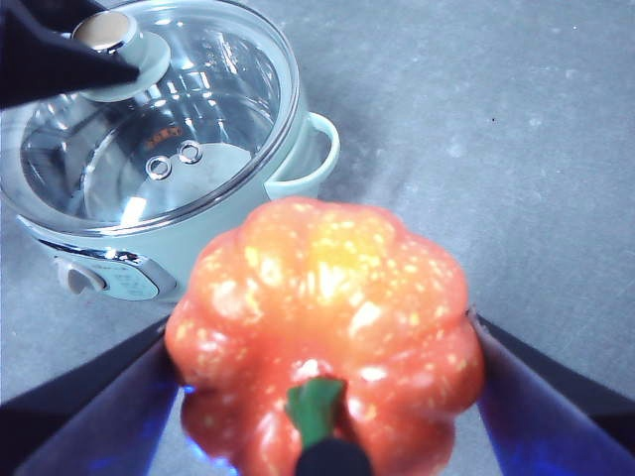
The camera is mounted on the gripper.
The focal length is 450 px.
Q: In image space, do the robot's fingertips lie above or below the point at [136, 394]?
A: above
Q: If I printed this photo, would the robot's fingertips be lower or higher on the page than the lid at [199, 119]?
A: lower
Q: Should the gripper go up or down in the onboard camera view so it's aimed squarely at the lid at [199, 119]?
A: up
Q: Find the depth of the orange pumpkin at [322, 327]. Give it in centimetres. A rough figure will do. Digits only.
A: 9
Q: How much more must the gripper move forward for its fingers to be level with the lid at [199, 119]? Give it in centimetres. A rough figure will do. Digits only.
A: 36
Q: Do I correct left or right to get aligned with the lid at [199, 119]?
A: left
